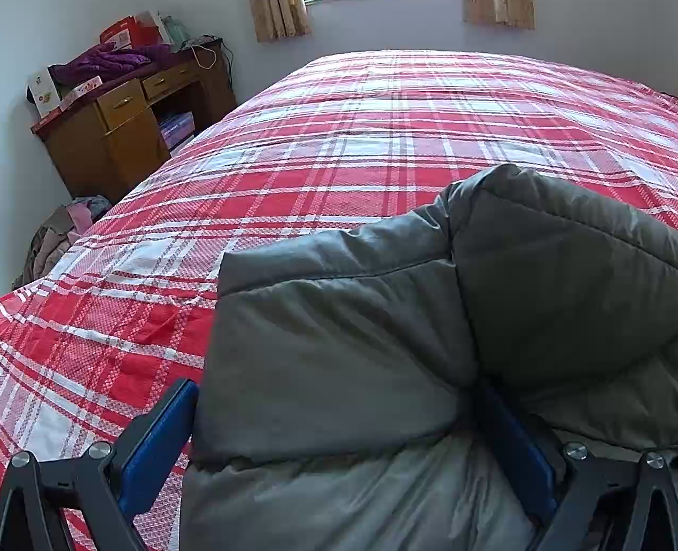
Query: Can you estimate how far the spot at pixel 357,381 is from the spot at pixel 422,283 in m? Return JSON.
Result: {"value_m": 0.040}
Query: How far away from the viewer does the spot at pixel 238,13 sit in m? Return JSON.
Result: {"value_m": 1.647}
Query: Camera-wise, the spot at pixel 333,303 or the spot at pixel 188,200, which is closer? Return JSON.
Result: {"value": "spot at pixel 333,303"}
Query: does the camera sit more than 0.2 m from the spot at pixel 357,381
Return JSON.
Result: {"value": false}
